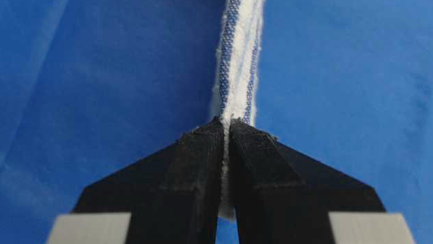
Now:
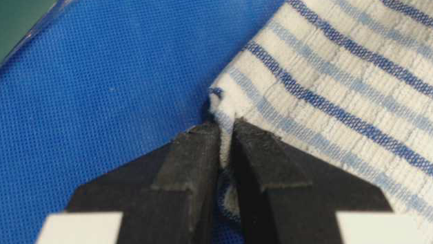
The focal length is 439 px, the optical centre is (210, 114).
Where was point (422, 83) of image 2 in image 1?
out of view
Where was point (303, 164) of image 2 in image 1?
on the gripper
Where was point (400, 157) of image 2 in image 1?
out of view
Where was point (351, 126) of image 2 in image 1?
out of view
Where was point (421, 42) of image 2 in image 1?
out of view
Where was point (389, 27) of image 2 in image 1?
out of view
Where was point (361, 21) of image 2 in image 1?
out of view
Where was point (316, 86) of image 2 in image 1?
out of view
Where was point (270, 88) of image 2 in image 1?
out of view
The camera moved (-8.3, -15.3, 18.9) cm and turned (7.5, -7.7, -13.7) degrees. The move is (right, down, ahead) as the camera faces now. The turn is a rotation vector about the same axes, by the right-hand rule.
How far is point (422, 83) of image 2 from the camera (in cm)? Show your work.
Match in image 1: out of view, so can't triangulate
Depth by eye: about 16.4 cm
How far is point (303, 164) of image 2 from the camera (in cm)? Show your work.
Match in image 1: it moves with the camera, so can't triangulate
Depth by eye: about 9.6 cm
